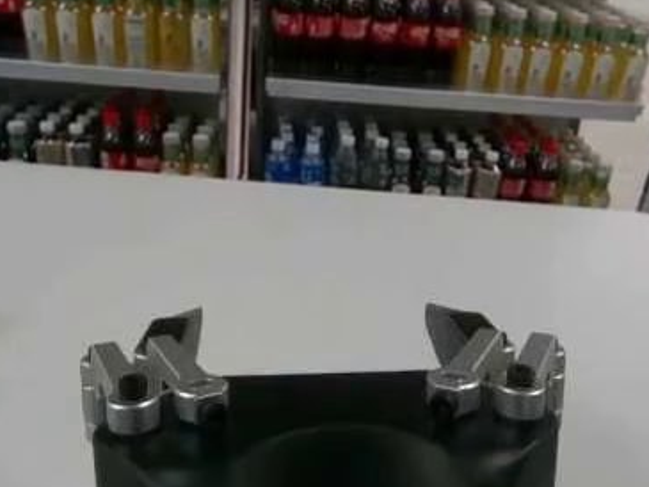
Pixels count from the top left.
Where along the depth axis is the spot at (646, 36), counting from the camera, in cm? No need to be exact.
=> That's 131cm.
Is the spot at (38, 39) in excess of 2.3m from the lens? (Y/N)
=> N.
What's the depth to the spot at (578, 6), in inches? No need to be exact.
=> Approximately 55in.
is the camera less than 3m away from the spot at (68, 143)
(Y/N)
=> Y.
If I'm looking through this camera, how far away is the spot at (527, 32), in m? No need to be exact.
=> That's 1.32m.
